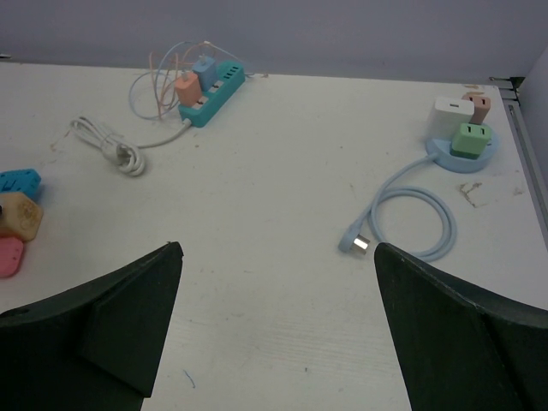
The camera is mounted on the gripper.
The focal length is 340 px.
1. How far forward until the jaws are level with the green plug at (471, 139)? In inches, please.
approx. 11.8 in
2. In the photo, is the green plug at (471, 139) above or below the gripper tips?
above
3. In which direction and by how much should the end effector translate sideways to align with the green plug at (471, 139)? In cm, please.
27.0 cm right
